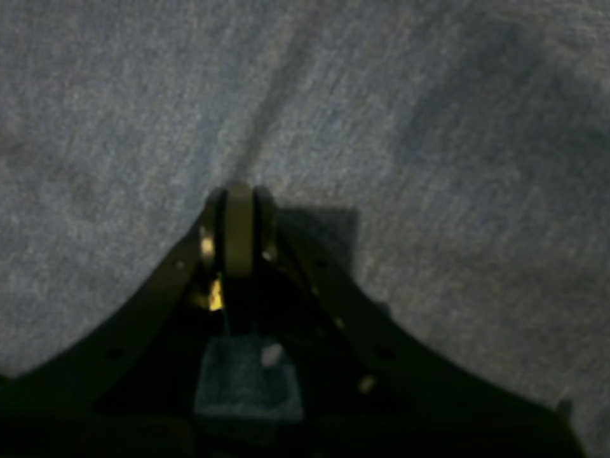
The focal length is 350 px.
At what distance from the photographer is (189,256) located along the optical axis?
3.27 inches

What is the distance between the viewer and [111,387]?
0.048 meters

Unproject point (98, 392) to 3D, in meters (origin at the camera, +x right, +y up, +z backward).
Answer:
(-0.029, -0.023, -0.046)

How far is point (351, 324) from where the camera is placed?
0.214 ft

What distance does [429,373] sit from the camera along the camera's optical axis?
0.056 m

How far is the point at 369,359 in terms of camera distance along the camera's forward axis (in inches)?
2.26

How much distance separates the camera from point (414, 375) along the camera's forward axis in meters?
0.055

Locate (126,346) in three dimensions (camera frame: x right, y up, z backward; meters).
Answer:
(-0.030, -0.020, -0.056)

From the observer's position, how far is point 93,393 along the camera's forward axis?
46 millimetres

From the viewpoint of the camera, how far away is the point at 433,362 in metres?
0.059

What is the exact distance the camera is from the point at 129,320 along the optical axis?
0.062 metres
